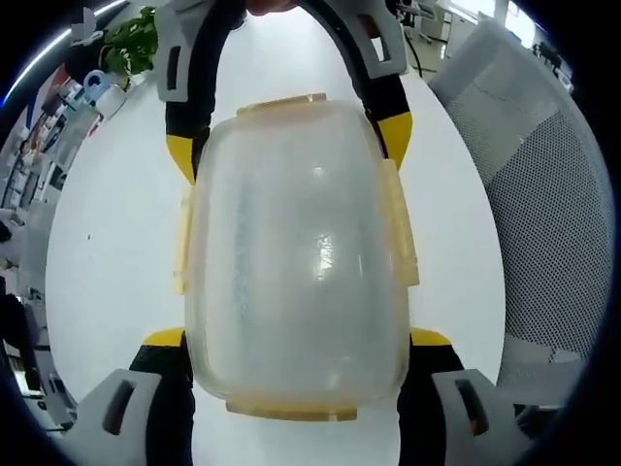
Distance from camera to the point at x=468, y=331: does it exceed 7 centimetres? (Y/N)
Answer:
Y.
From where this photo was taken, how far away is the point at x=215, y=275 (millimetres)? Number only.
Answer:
92
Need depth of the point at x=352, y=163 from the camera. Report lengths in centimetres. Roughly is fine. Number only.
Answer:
10
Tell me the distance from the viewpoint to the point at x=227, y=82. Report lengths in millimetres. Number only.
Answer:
257
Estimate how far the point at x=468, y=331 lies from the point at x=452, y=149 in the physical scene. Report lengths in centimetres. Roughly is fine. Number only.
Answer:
19
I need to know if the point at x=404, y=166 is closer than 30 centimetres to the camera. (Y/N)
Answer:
Y.
